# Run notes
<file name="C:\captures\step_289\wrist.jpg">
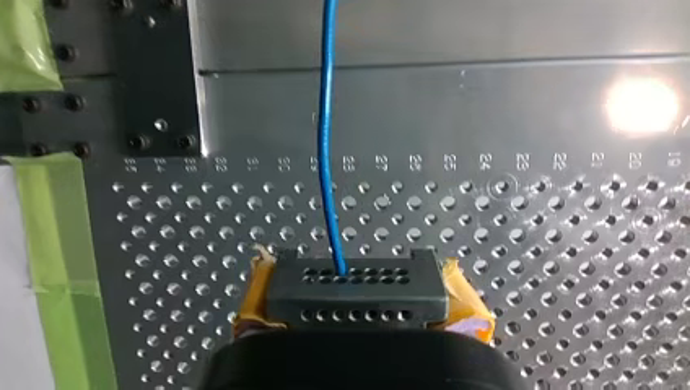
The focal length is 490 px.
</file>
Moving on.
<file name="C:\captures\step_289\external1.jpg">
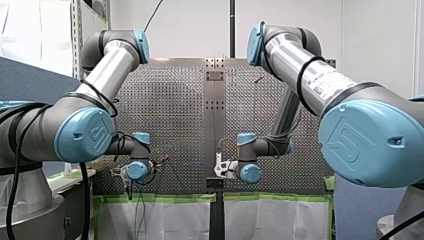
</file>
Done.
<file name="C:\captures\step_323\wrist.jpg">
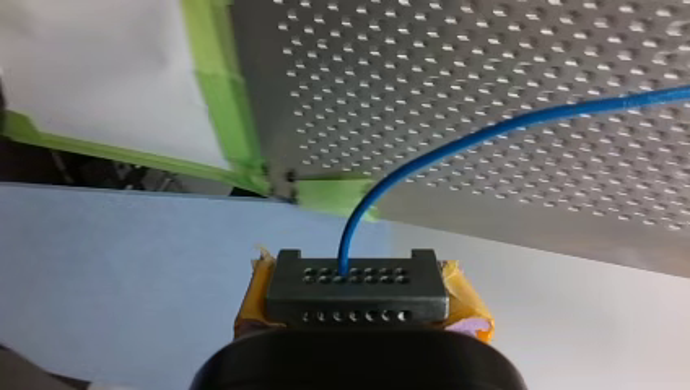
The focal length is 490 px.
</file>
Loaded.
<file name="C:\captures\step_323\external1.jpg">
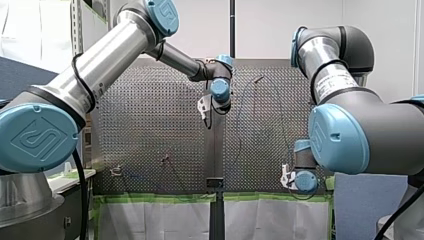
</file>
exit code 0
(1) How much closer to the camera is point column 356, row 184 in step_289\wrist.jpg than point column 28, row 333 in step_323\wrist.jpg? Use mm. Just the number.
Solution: 503
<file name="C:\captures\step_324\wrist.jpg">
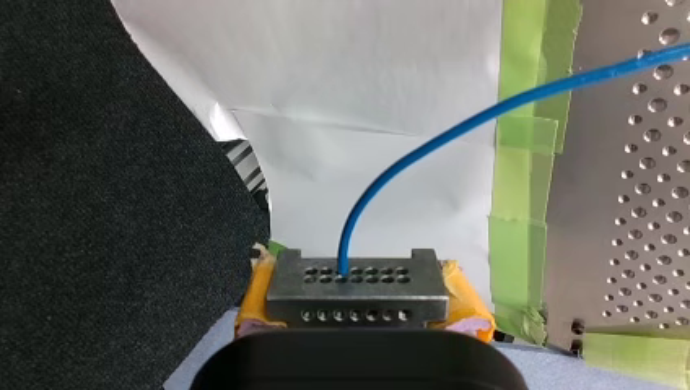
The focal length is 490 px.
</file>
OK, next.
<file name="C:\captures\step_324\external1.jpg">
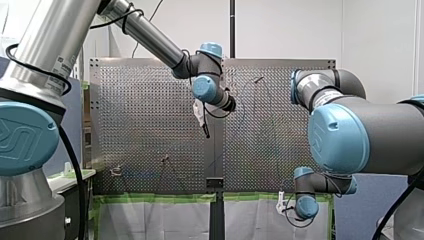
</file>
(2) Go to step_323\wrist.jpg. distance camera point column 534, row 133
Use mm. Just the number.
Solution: 374
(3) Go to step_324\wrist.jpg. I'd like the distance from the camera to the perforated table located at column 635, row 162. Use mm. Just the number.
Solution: 307
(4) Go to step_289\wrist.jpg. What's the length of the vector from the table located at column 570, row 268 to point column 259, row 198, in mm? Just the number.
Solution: 193
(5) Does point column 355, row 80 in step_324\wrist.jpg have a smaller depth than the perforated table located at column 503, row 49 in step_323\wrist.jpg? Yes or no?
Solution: No.
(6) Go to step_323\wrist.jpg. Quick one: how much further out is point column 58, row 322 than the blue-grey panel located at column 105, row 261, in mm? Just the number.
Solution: 131
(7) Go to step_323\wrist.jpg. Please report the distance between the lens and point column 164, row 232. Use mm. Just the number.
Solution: 574
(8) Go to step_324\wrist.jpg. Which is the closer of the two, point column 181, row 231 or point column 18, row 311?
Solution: point column 18, row 311
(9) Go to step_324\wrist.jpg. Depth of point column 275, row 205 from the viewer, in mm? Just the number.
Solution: 553
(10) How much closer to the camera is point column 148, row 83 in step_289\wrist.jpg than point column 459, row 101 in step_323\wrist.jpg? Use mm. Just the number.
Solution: 74
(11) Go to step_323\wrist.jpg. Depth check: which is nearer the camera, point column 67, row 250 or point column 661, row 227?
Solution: point column 661, row 227
